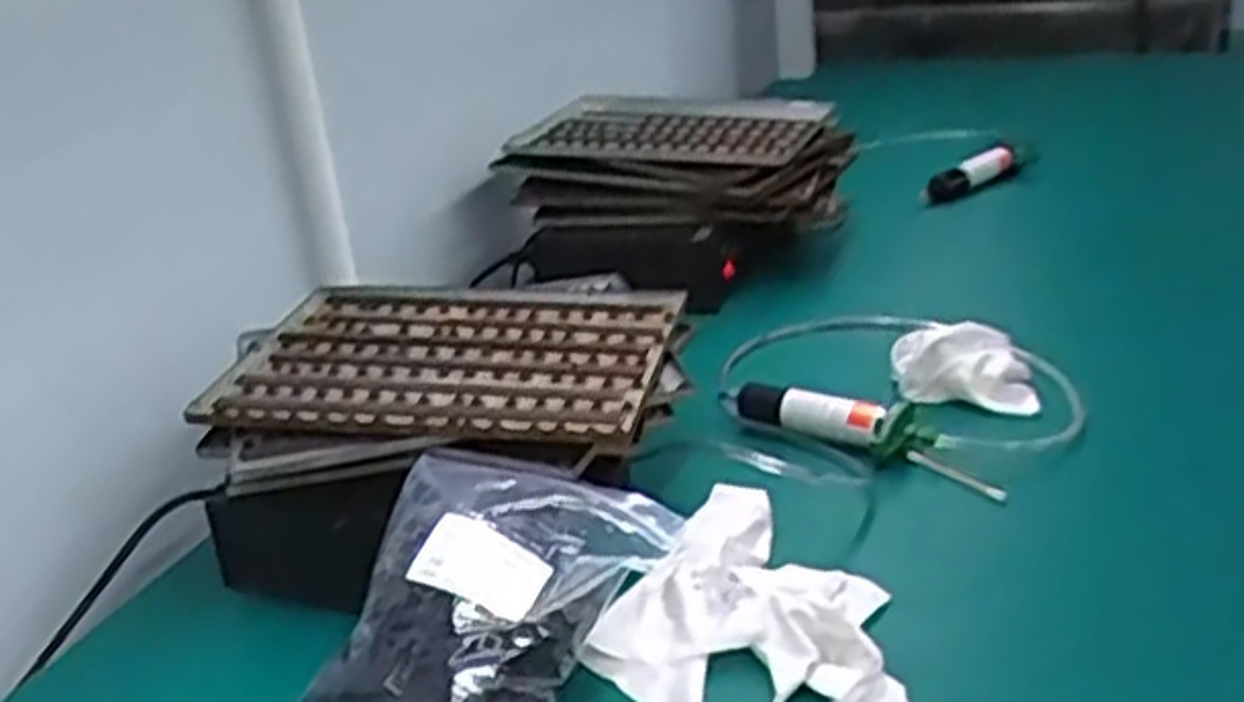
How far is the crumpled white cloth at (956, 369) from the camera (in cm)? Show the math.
Edges: (889, 355), (1031, 374)
Physical span ~ 9.4 cm
Span in pixels = sqrt((1031 - 889)**2 + (374 - 355)**2) = 143 px
Focal length ~ 1230 px
Distance = focal length * physical span / span in pixels = 1230 * 9.4 / 143 = 80.9 cm
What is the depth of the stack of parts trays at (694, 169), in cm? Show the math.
Edges: (490, 162), (854, 159)
Physical span ~ 32.5 cm
Span in pixels = sqrt((854 - 490)**2 + (162 - 159)**2) = 364 px
Distance = focal length * physical span / span in pixels = 1230 * 32.5 / 364 = 109.8 cm
